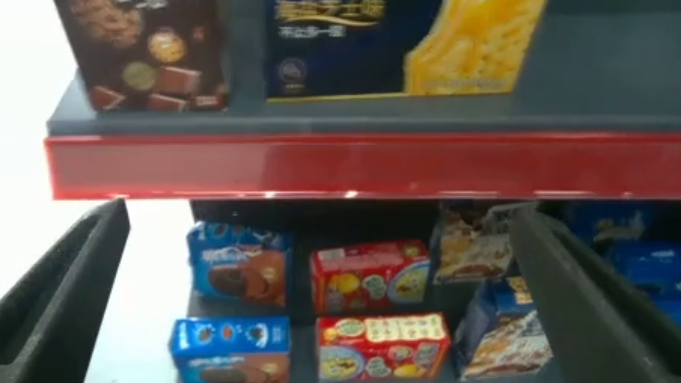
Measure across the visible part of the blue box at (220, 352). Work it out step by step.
Physical span ~ 12.3 cm
Edge pixels: (172, 354), (288, 351)
Apparent span = sqrt((288 - 172)**2 + (354 - 351)**2) = 116 px
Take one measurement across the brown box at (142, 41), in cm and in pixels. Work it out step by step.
Physical span ~ 8.0 cm
Edge pixels: (70, 41), (222, 41)
Apparent span = 222 - 70 = 152 px
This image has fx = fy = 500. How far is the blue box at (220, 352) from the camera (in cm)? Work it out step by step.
Distance from the camera = focal length * physical span / apparent span = 500 * 12.3 / 116 = 53.0 cm
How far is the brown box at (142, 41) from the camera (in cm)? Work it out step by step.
Distance from the camera = focal length * physical span / apparent span = 500 * 8.0 / 152 = 26.3 cm
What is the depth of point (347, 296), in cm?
62.4
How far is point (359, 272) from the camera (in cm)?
59.8
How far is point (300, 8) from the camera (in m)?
0.25
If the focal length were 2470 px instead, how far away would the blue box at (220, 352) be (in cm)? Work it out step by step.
Distance from the camera = focal length * physical span / apparent span = 2470 * 12.3 / 116 = 261.9 cm
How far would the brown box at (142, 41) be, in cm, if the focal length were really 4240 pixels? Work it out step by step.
Distance from the camera = focal length * physical span / apparent span = 4240 * 8.0 / 152 = 223.2 cm
